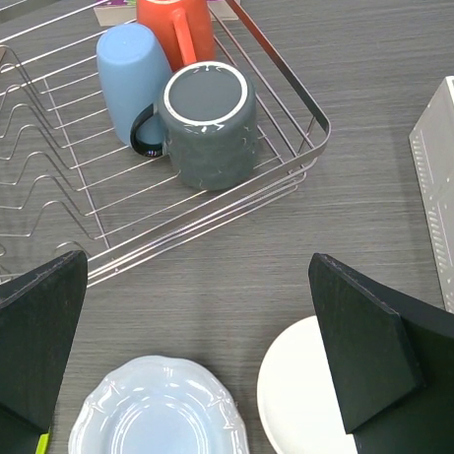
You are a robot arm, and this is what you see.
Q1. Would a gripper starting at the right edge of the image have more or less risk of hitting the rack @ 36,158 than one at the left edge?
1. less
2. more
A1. 1

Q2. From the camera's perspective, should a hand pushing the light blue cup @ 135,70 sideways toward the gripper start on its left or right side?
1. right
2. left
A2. 2

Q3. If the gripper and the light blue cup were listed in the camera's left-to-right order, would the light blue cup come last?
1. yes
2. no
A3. 2

